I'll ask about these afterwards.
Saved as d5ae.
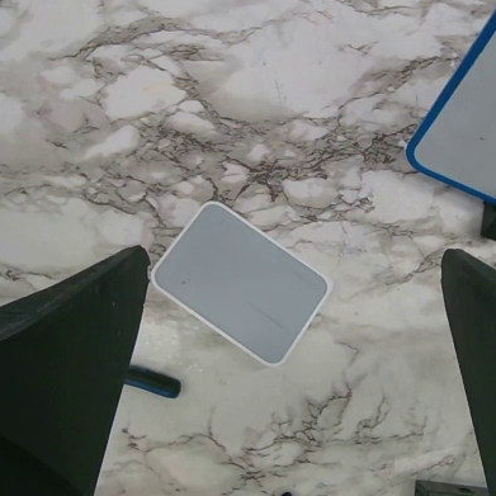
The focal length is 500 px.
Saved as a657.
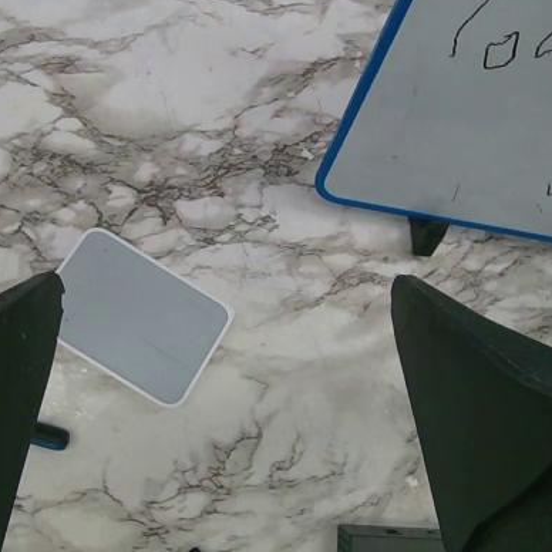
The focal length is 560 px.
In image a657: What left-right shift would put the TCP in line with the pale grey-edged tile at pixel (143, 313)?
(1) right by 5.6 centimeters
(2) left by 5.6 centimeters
(2)

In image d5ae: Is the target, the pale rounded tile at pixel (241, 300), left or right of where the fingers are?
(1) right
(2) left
(2)

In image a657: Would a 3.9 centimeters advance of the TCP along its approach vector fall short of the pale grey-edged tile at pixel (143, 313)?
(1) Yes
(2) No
(1)

